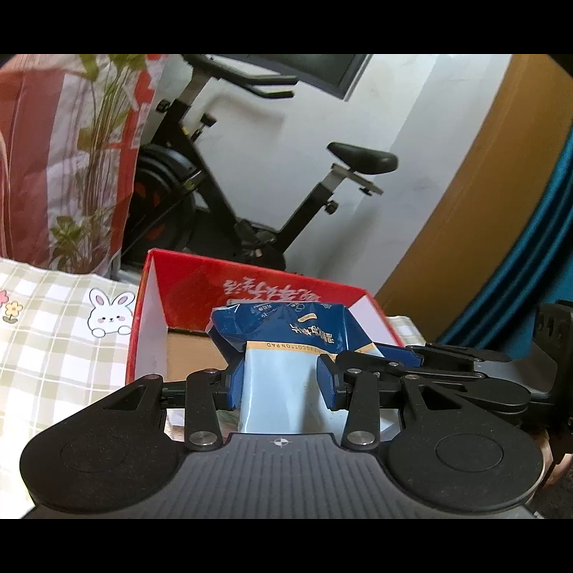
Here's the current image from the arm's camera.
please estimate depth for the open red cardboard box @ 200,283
30.1 cm.
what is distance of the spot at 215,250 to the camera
105.2 cm.
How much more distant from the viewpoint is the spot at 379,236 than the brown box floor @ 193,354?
63.6 cm.
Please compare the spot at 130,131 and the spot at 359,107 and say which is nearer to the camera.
The spot at 130,131.
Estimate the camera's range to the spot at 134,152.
63.4 cm.
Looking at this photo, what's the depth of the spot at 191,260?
27.8 cm.
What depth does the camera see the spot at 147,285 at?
22.8 cm.
